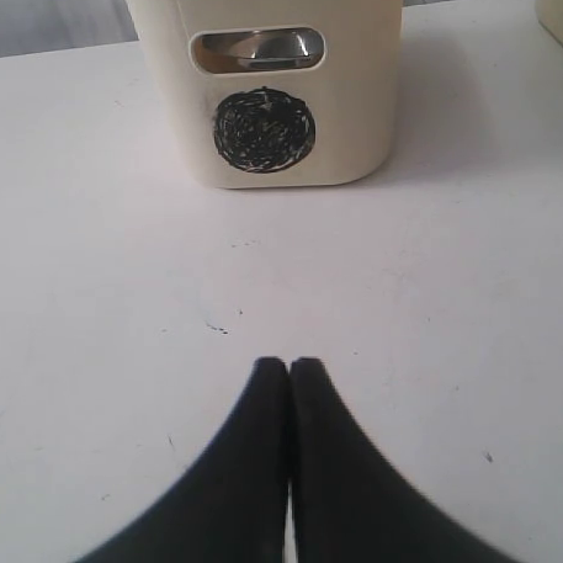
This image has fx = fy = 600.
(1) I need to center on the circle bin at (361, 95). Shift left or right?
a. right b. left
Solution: a.
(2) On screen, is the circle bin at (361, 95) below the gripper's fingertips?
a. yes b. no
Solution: b.
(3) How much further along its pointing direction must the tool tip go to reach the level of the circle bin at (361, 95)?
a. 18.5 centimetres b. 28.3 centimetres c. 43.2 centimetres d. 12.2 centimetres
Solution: b.
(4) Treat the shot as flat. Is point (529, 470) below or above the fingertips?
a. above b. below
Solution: b.
